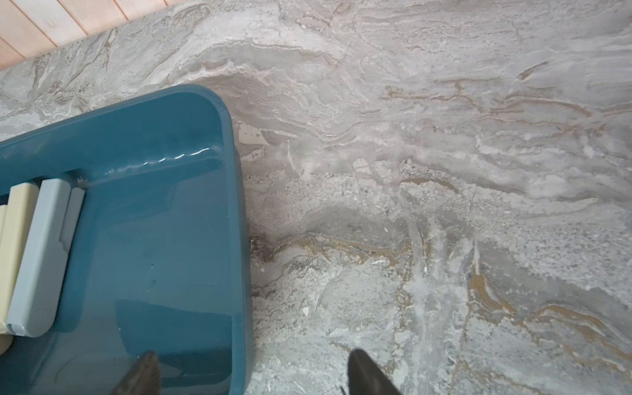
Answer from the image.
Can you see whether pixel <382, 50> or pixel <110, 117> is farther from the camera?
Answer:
Pixel <382, 50>.
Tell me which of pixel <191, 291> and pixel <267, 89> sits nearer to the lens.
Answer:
Pixel <191, 291>.
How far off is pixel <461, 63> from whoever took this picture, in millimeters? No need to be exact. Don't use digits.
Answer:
Two hundred eighty-seven millimetres.
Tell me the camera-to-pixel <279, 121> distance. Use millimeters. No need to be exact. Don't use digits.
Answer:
Two hundred ninety-four millimetres.
